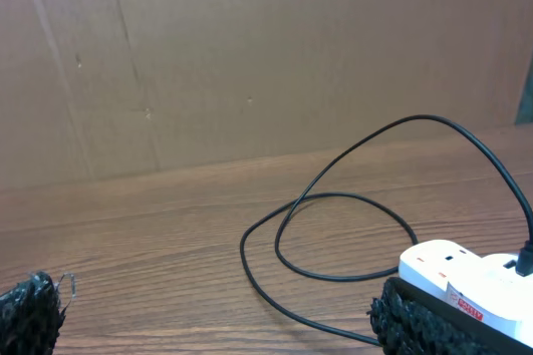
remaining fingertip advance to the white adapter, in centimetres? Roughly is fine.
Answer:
roughly 12 centimeters
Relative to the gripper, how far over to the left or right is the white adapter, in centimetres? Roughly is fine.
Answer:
19 centimeters to the right
